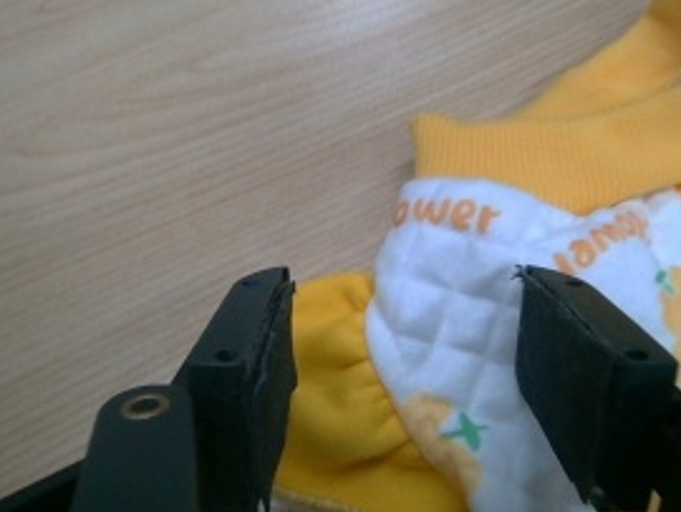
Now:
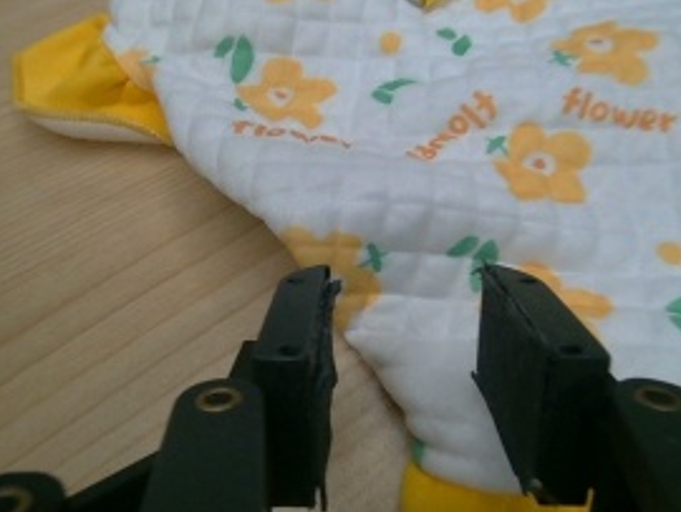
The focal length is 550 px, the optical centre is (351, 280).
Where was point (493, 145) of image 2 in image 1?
moved
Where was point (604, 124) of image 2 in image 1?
moved
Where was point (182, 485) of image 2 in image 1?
on the gripper
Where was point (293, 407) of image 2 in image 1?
on the gripper
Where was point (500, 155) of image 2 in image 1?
moved
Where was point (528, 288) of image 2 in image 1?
on the gripper
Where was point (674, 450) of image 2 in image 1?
on the gripper
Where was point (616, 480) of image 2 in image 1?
on the gripper
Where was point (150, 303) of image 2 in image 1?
hidden
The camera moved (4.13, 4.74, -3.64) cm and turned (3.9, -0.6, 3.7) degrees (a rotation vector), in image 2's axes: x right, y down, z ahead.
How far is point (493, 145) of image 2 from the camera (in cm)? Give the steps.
In image 1: it moved, so can't triangulate
Depth by eye: about 15.3 cm
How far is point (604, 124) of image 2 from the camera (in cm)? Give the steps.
In image 1: it moved, so can't triangulate
Depth by eye: about 15.0 cm
